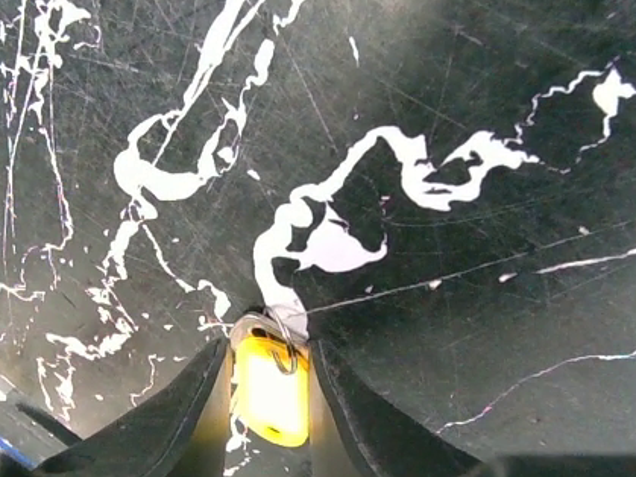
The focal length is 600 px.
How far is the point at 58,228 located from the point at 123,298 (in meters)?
0.028

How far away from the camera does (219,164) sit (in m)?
0.129

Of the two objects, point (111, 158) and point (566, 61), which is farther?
point (111, 158)

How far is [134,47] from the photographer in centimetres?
12.0

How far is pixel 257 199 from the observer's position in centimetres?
13.1

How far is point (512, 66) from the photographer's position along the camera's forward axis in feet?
0.305

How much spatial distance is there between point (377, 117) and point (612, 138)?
0.122 ft

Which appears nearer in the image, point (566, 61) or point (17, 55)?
point (566, 61)

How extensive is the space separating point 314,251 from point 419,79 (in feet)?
0.153

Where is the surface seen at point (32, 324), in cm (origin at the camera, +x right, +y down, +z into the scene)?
(-10.9, 3.3, 21.7)

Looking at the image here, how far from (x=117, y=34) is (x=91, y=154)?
3.6 cm

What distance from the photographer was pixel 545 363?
124 mm

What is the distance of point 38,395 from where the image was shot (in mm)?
259

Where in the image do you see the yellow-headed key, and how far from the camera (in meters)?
(270, 392), 0.161 meters

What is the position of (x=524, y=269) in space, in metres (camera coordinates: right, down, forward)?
(0.038, 0.006, 0.113)

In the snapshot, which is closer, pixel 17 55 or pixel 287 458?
pixel 17 55

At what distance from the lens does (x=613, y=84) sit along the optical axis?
8.9 cm

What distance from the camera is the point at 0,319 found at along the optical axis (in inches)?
8.96
